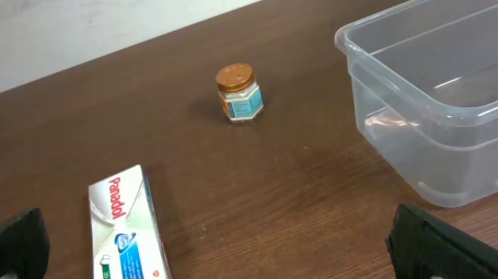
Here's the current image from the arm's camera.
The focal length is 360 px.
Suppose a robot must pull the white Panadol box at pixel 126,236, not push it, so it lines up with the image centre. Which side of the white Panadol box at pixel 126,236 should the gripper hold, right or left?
right
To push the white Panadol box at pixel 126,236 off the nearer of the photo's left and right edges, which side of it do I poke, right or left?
right
